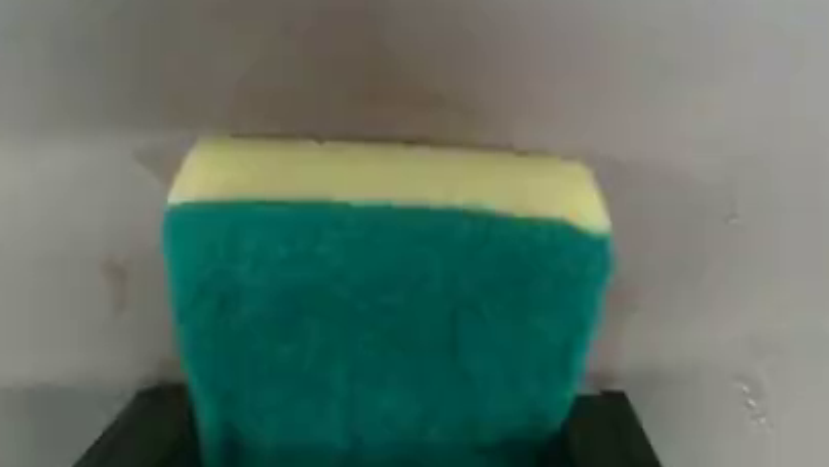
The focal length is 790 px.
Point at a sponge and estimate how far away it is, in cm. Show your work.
Position in the image: (385, 304)
Endpoints: (191, 388), (569, 403)
Apparent size = sqrt((569 - 191)^2 + (403 - 388)^2) = 378 px
Physical size: about 6.0 cm
Depth = focal length * physical size / apparent size = 790 * 6.0 / 378 = 12.5 cm
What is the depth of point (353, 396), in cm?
12.3
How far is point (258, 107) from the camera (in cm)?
14.0
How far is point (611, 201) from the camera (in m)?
0.15
